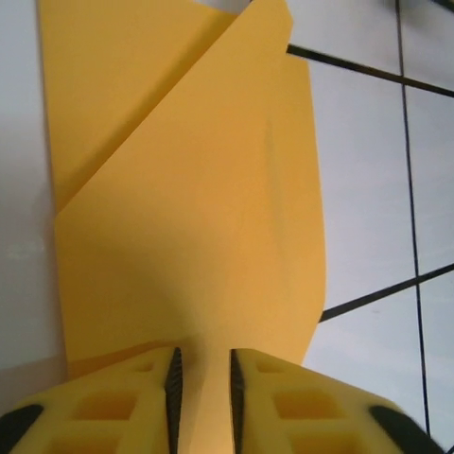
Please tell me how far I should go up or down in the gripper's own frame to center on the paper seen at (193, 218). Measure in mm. 27 mm up.
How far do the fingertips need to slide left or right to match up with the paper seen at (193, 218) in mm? 4 mm left.
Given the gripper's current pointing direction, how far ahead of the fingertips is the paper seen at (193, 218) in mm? Around 30 mm.
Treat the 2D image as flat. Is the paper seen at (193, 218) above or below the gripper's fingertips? Above.
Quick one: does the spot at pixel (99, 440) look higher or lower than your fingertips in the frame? Lower.
